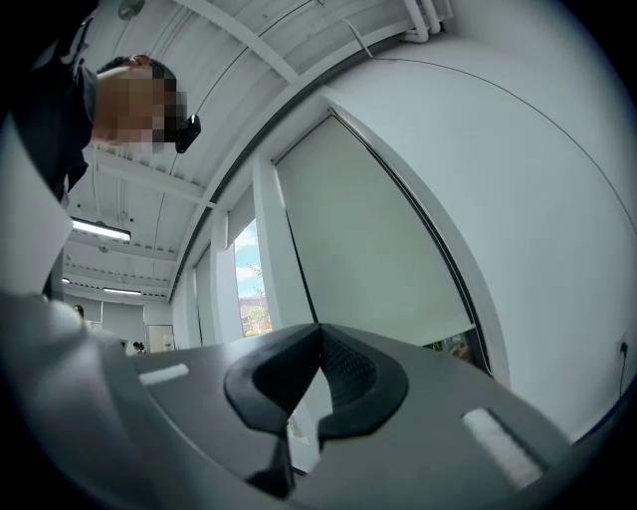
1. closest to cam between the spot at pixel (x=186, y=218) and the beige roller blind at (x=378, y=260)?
beige roller blind at (x=378, y=260)
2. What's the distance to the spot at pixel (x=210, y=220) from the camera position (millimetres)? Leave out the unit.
1695
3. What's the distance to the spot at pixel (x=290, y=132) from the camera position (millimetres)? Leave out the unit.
1113
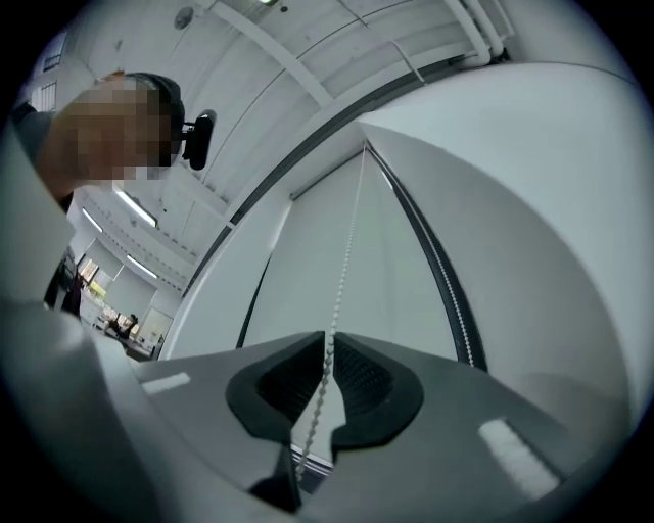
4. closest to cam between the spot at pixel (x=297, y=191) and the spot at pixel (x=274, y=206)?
spot at pixel (x=274, y=206)
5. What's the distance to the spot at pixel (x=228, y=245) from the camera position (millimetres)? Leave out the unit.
657
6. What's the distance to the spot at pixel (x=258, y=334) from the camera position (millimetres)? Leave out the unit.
499
